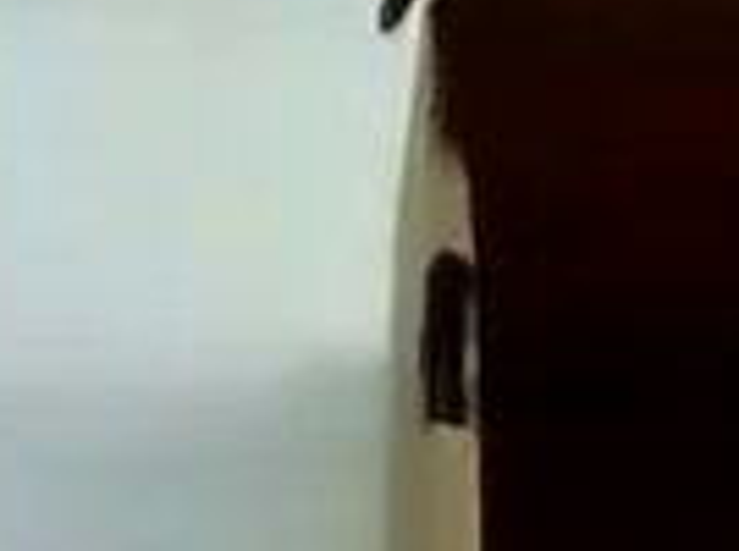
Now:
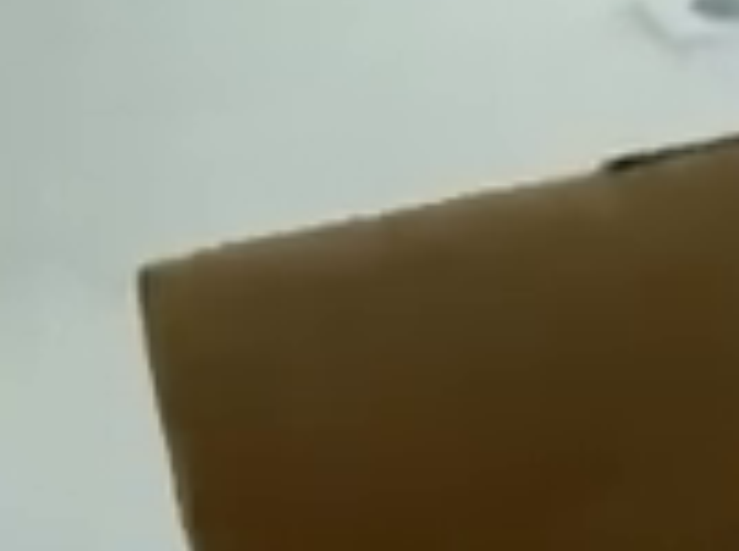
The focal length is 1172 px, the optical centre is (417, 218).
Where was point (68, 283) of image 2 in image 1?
out of view
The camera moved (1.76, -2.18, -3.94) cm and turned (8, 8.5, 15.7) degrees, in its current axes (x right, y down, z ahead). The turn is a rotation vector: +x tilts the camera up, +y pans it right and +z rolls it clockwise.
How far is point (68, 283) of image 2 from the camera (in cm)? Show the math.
Match in image 1: out of view, so can't triangulate
Depth by eye ≈ 39.6 cm
